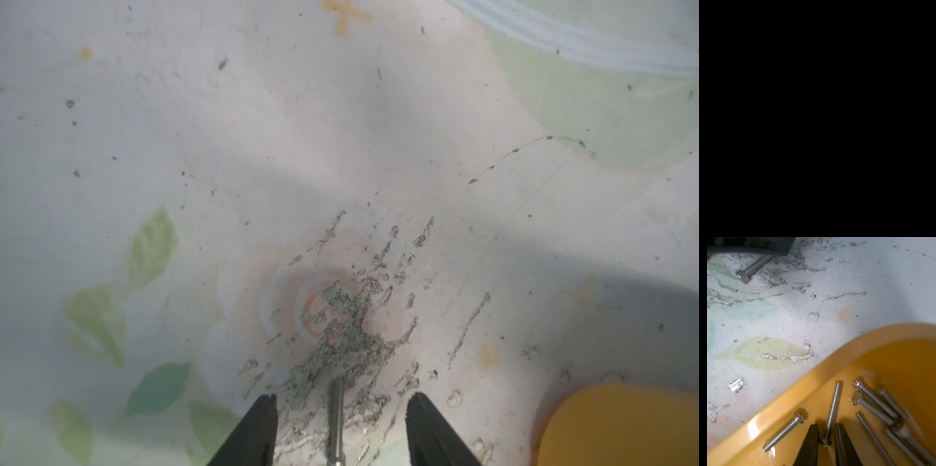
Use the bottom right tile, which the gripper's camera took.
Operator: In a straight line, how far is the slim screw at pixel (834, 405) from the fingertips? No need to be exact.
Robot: It's 2 cm.
